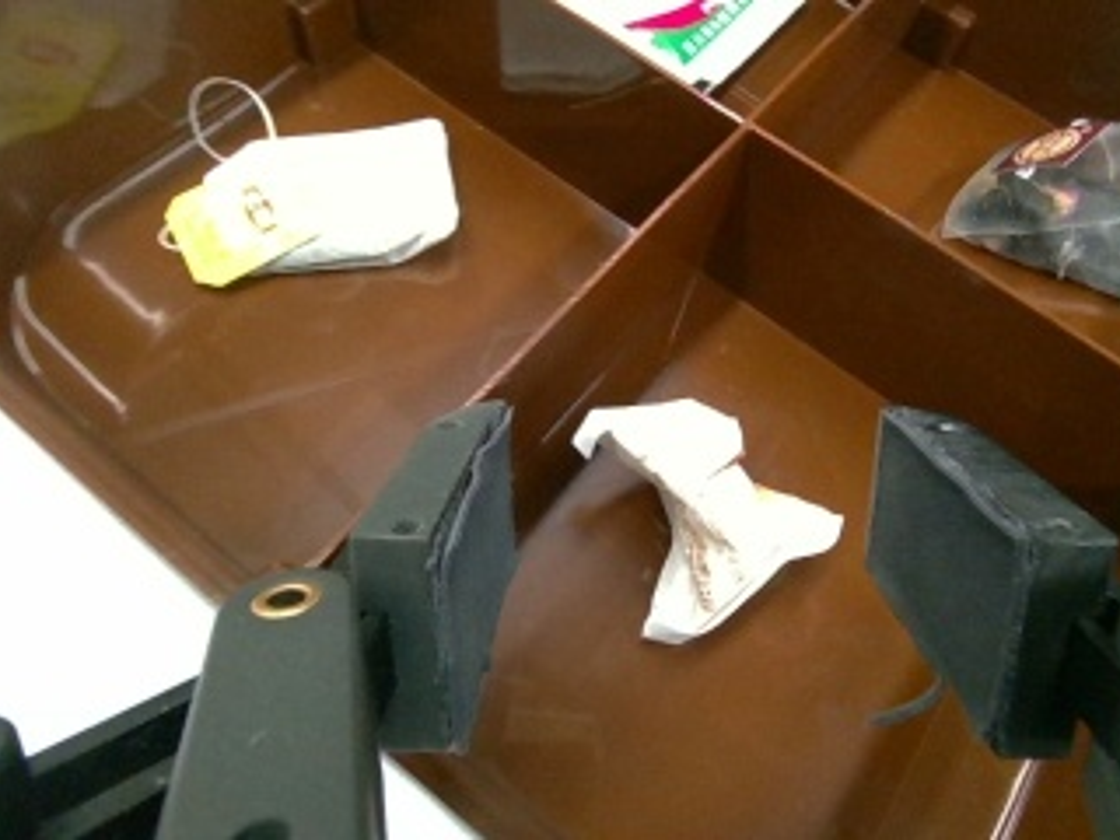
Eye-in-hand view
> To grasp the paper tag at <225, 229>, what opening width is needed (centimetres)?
about 2.2 centimetres
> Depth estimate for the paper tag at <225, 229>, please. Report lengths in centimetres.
about 17.5 centimetres
